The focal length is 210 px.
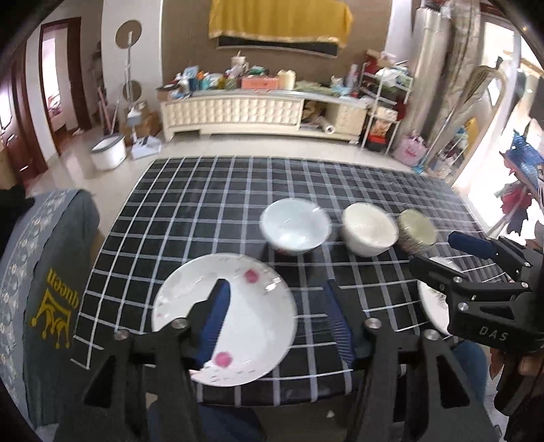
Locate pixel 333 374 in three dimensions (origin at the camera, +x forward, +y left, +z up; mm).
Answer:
(233, -83, -207)

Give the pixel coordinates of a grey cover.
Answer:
[51, 272]

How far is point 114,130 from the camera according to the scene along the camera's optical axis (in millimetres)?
1417

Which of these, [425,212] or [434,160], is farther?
[434,160]

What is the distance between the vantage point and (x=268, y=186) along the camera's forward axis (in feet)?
1.622

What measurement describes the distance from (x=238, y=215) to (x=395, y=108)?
6.092 ft

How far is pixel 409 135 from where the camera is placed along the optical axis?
1568 mm

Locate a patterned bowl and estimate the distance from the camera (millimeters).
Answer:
(417,231), 415 millimeters

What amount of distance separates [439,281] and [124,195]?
144.9 centimetres

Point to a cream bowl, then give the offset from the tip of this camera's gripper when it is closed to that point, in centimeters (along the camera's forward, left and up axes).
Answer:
(369,228), offset (27.6, -19.8, 3.3)

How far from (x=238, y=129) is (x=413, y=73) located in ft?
5.686

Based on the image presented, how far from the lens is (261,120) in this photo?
1550mm

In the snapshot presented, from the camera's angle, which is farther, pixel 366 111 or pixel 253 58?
pixel 366 111

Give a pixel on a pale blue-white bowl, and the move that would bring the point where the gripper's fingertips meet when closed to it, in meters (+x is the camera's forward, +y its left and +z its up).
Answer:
(295, 229), offset (0.254, -0.037, 0.032)

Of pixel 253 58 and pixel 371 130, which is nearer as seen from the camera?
pixel 253 58

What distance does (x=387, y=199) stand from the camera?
0.518 meters

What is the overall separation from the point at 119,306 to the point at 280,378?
278mm

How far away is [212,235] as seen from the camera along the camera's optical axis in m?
0.382

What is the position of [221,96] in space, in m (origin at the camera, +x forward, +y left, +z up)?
(1.333, 0.412, 1.008)

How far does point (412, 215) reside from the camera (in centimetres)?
41.1

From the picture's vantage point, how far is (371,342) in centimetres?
6.9
